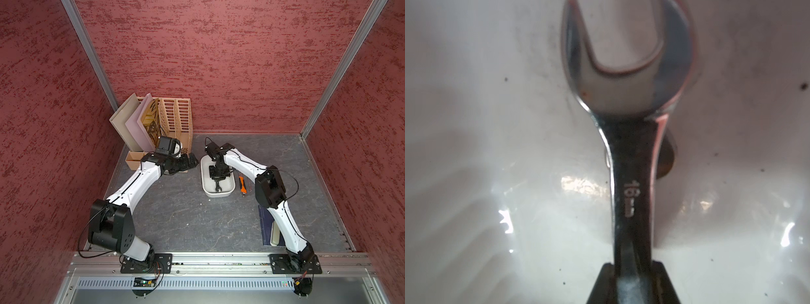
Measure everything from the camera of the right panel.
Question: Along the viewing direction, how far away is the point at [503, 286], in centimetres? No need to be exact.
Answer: I'd say 13 cm.

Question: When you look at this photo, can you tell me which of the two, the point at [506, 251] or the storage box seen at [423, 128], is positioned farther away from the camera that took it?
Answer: The point at [506, 251] is deeper.

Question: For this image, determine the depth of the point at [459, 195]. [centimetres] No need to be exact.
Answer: Roughly 10 cm.

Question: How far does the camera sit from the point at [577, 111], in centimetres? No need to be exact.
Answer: It's about 9 cm away.

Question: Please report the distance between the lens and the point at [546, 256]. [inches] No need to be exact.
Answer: Roughly 5 in from the viewpoint.

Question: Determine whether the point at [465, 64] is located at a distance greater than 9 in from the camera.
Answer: No.

